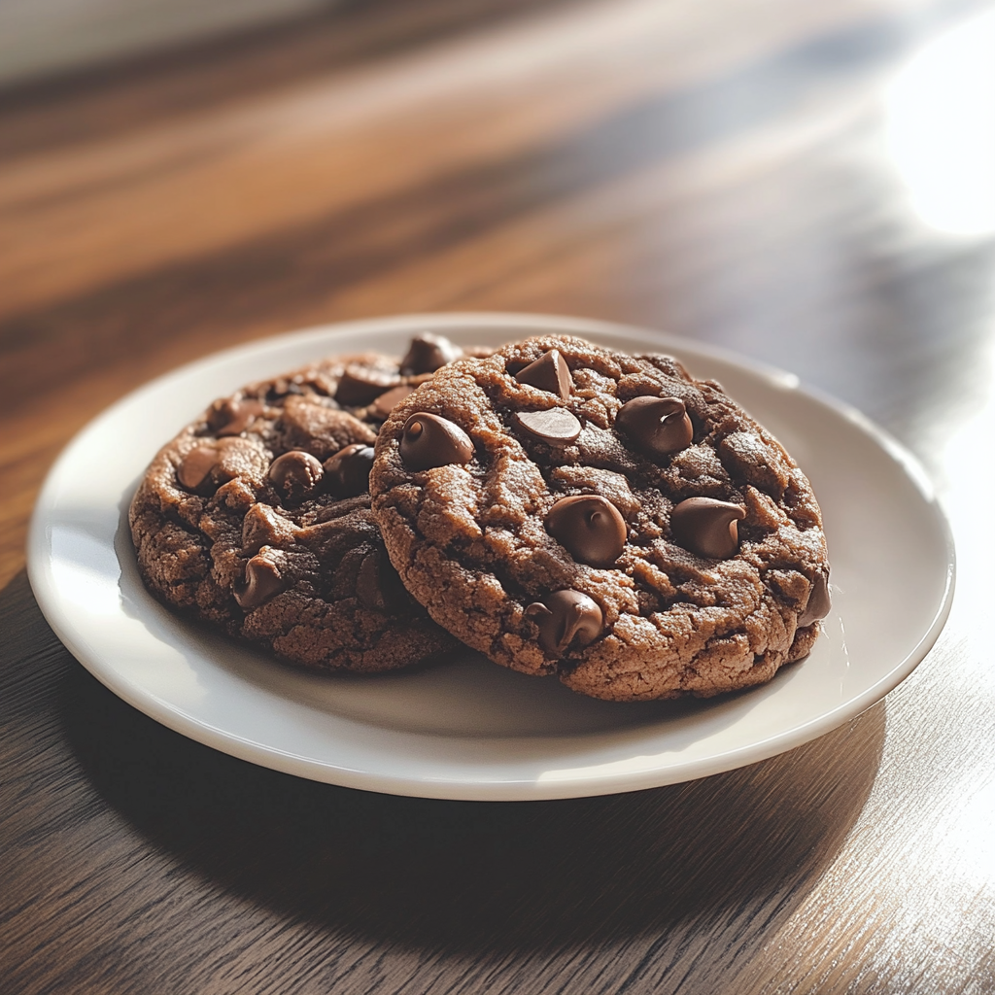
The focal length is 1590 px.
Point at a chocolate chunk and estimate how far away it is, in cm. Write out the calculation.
Pixel: (706, 527)
Endpoints: (670, 516), (738, 535)
Apparent size = sqrt((738 - 670)**2 + (535 - 516)**2) = 71 px
Actual size ~ 1.3 cm
Distance from the camera = focal length * actual size / apparent size = 1590 * 1.3 / 71 = 29.1 cm
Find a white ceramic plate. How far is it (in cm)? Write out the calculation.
Pixel: (473, 691)
Endpoints: (35, 593), (947, 607)
Apparent size = sqrt((947 - 35)**2 + (607 - 593)**2) = 912 px
Actual size ~ 16.6 cm
Distance from the camera = focal length * actual size / apparent size = 1590 * 16.6 / 912 = 28.9 cm
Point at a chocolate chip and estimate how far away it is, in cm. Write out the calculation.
Pixel: (656, 424)
Endpoints: (618, 413), (693, 435)
Apparent size = sqrt((693 - 618)**2 + (435 - 413)**2) = 78 px
Actual size ~ 1.5 cm
Distance from the camera = focal length * actual size / apparent size = 1590 * 1.5 / 78 = 30.6 cm
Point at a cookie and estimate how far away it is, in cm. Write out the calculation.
Pixel: (601, 524)
Endpoints: (378, 440), (828, 607)
Apparent size = sqrt((828 - 378)**2 + (607 - 440)**2) = 480 px
Actual size ~ 8.7 cm
Distance from the camera = focal length * actual size / apparent size = 1590 * 8.7 / 480 = 28.8 cm
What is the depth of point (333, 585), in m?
0.297
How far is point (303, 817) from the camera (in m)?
0.271
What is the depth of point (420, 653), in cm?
29.2
